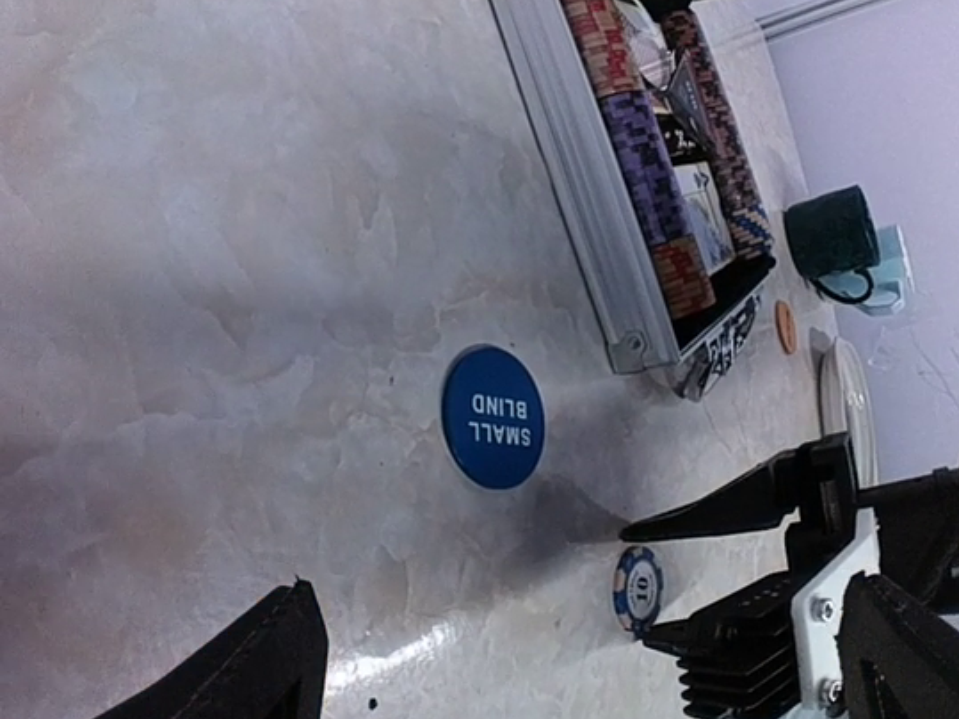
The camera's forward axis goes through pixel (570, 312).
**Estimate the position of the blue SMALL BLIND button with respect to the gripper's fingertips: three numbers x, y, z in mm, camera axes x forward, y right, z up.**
116, -28, 16

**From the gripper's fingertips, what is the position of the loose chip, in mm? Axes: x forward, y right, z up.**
172, 30, -74

